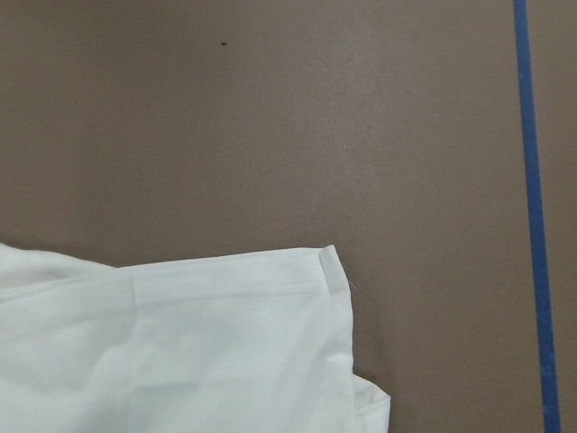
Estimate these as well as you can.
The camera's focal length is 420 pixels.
> So is the surface at (328, 47) further from the camera than 10 centimetres, would you say?
yes
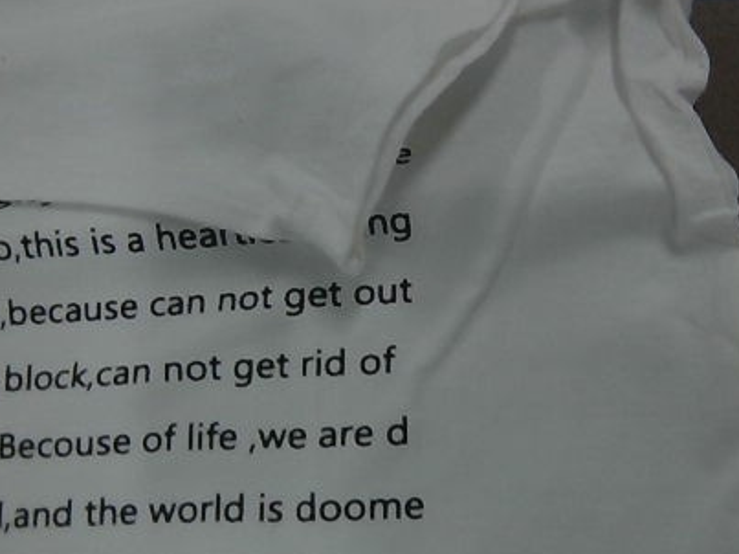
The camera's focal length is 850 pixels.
> So is the surface at (617, 210) further from the camera than 59 centimetres, would you say?
no
